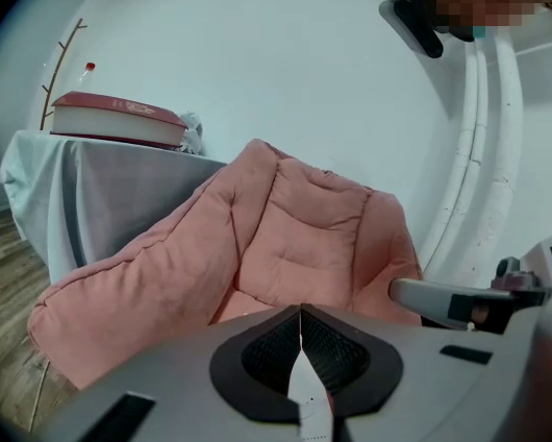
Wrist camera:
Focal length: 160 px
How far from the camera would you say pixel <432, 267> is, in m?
0.383 m.
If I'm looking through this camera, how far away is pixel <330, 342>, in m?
0.067 m.
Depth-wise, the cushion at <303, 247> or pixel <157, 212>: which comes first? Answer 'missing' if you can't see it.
Pixel <157, 212>.
